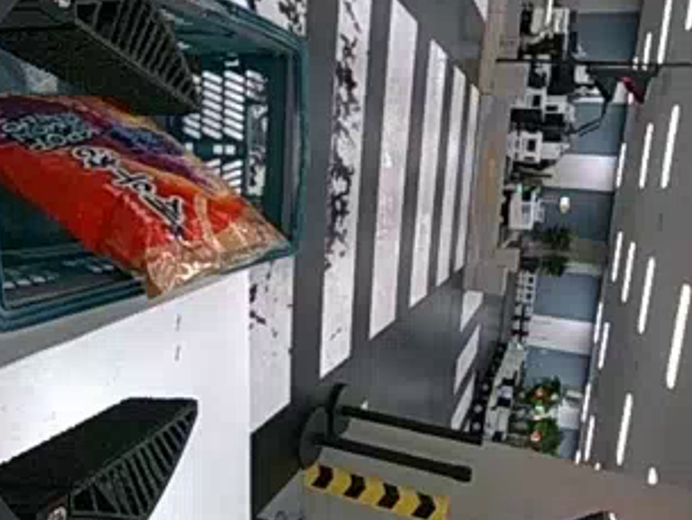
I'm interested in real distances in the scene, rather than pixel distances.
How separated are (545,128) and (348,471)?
7.636 metres

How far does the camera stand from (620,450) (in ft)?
25.021

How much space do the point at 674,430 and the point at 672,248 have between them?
2487 mm

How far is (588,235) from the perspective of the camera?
12564 mm

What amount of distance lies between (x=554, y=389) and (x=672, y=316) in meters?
4.367

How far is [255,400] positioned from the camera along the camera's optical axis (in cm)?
217.1

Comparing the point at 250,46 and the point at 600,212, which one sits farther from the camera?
the point at 600,212

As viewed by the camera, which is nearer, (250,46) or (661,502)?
(250,46)

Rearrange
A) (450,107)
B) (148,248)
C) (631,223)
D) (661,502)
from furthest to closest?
(631,223) > (450,107) > (661,502) > (148,248)

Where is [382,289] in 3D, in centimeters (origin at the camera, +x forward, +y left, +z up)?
(354.3, -26.8, -21.2)

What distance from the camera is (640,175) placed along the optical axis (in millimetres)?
9292

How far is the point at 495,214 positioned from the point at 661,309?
8.692 ft

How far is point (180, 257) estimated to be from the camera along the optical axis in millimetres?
304

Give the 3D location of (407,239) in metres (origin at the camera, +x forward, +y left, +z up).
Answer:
(3.934, -0.499, 0.165)

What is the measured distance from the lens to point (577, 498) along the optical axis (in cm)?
251.1

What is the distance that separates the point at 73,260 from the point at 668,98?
964.2cm

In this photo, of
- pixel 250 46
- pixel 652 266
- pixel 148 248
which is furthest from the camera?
pixel 652 266

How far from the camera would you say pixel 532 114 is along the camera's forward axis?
8.342m

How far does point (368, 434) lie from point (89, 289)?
3178 millimetres

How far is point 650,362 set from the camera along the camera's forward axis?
21.895 ft

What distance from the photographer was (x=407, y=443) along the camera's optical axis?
315.2 centimetres

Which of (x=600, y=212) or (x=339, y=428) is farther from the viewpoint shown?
(x=600, y=212)

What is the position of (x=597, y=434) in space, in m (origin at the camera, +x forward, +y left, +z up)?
(9.886, -5.272, -3.665)
